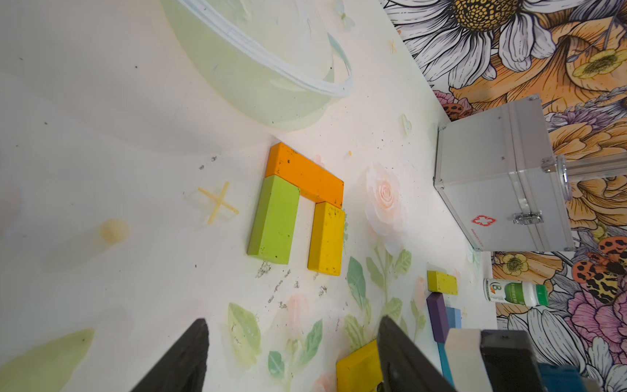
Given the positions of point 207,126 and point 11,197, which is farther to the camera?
point 207,126

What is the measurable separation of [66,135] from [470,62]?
24.84 inches

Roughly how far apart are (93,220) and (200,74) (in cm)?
11.5

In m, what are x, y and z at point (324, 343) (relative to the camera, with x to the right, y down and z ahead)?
(0.009, 0.125, 0.225)

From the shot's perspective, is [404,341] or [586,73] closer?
[404,341]

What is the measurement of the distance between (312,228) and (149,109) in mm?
156

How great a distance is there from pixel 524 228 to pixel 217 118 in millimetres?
580

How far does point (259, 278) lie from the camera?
186 mm

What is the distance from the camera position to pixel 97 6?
0.134m

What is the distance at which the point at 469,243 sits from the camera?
597 millimetres

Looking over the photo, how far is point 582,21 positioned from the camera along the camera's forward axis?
0.425 m

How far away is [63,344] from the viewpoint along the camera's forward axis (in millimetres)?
106

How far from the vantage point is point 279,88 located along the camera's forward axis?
0.231 meters

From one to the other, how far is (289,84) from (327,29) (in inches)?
4.68

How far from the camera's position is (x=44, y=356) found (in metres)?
0.101

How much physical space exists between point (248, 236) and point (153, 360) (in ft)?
0.287

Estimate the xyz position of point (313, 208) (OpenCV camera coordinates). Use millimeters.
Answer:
(-1, 11, 240)

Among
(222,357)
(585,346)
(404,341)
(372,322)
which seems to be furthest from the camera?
(585,346)

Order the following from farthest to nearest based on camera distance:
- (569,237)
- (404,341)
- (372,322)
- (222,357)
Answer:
(569,237), (372,322), (222,357), (404,341)

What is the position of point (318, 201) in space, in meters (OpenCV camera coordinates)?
(0.004, 0.005, 0.238)

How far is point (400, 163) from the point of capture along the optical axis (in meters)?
0.395

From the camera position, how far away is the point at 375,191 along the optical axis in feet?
1.080

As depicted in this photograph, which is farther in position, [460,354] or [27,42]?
[460,354]
